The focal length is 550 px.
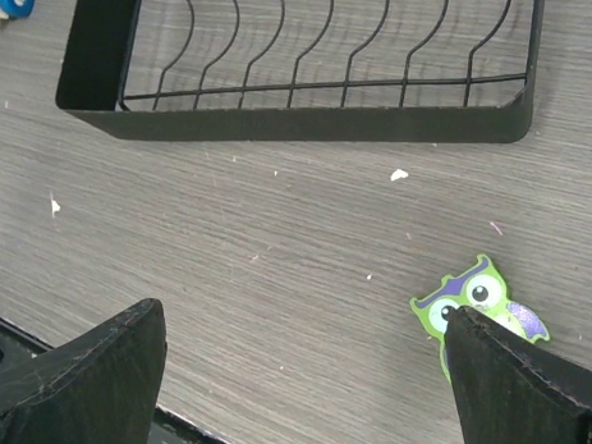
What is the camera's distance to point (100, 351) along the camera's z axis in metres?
0.11

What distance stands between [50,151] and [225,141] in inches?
6.67

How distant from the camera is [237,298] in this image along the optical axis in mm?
359

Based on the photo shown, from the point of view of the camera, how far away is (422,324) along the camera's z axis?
28.8 centimetres

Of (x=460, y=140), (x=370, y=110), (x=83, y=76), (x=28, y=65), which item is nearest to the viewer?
(x=370, y=110)

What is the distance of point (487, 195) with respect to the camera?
0.30 metres

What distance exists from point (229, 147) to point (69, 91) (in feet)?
0.35

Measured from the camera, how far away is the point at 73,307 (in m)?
0.42

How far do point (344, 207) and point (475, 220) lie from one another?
3.09 inches

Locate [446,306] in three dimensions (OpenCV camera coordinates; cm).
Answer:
(7.9, 4.4, 28.4)

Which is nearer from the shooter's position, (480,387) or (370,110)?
(480,387)

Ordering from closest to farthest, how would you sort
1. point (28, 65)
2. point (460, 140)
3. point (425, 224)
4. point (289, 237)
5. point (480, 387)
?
point (480, 387) → point (460, 140) → point (425, 224) → point (289, 237) → point (28, 65)

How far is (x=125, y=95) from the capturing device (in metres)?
0.41

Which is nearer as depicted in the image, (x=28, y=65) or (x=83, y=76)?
(x=83, y=76)

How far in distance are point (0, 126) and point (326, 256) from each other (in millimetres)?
335

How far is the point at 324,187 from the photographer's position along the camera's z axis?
0.35 meters

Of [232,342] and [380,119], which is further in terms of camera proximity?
[232,342]

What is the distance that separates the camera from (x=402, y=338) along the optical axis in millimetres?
309

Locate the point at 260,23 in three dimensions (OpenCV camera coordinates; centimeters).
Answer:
(-2.4, -13.3, 38.0)

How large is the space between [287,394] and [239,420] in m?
0.04

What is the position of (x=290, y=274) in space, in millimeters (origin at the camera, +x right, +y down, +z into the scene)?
(-3, 33, 346)

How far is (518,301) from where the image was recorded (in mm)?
286

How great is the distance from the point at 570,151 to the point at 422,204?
0.08m
